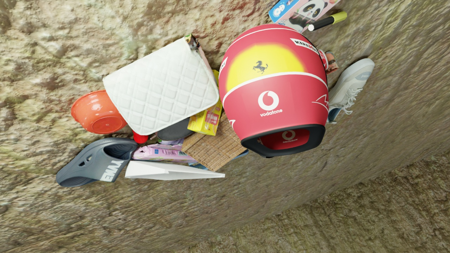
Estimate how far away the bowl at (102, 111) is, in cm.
68.5
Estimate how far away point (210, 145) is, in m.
0.751
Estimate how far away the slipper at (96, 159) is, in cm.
84.0
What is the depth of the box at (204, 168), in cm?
108.9
